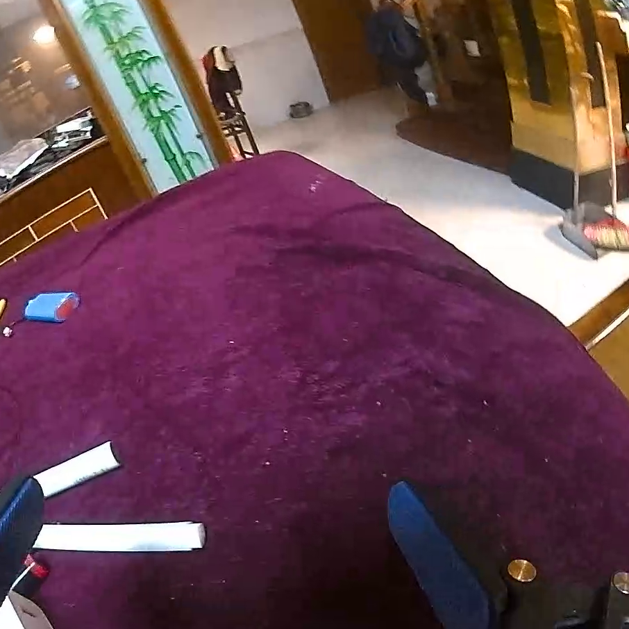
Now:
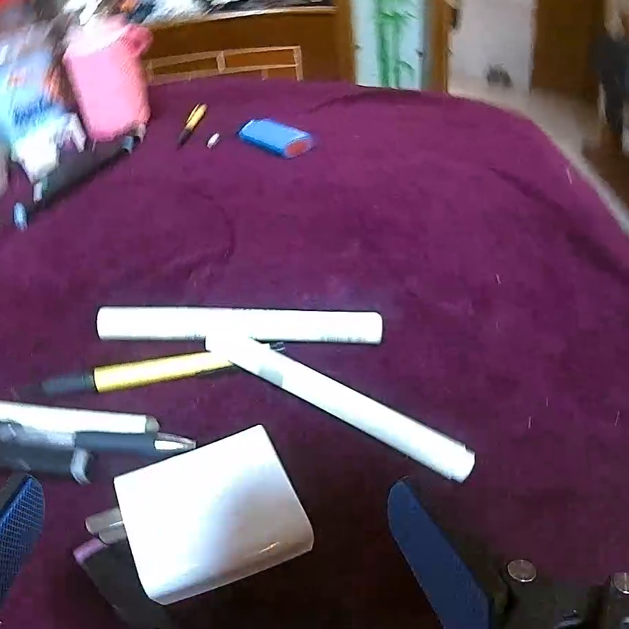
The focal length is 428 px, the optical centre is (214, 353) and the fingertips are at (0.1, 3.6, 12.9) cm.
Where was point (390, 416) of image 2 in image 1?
[121, 530]
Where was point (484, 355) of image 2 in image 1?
[217, 425]
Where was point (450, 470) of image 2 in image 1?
[186, 544]
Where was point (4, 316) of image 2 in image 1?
out of view
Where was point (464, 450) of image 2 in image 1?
[193, 524]
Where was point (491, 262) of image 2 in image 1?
[226, 330]
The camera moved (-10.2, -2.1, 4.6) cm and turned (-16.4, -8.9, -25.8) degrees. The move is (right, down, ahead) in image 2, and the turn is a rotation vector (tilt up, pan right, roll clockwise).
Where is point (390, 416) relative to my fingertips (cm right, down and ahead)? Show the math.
Match in image 1: (121, 530)
Lens distortion: too large to triangulate
Estimated depth ≈ 15.9 cm
Right of the camera ≈ 7.0 cm
Down from the camera ≈ 2.5 cm
Offset = (right, down, depth) − fingertips = (7.0, 2.5, 15.9) − (0.1, 3.6, 12.9) = (6.9, -1.1, 3.0) cm
Would closing now pinch that exact spot? no
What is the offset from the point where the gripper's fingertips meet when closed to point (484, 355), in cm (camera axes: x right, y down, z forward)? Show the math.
Match in image 1: (217, 425)
Lens distortion: too large to triangulate
Estimated depth ≈ 18.4 cm
Right of the camera ≈ 13.6 cm
Down from the camera ≈ 0.1 cm
Offset = (right, down, depth) − fingertips = (13.6, 0.1, 18.4) − (0.1, 3.6, 12.9) = (13.5, -3.5, 5.5) cm
Would closing now pinch that exact spot? no
